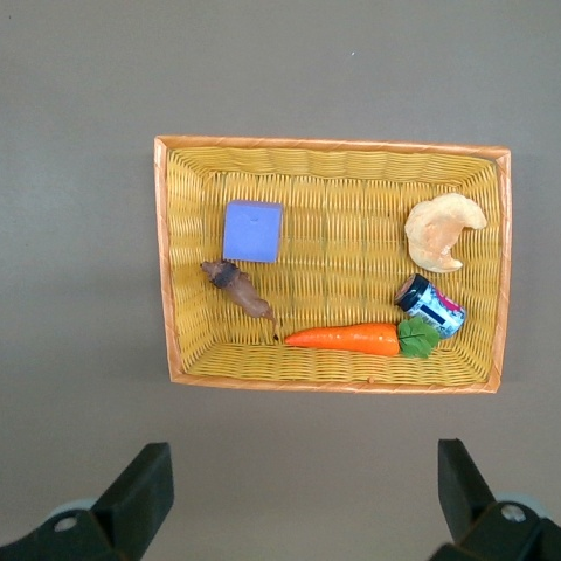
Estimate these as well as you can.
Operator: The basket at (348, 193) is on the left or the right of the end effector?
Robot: Right, I think.
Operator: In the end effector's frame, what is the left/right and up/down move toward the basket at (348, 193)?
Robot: Move the gripper 2.9 cm to the right and 12.2 cm up.
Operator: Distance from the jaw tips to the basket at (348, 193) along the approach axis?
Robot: Roughly 40.3 cm.
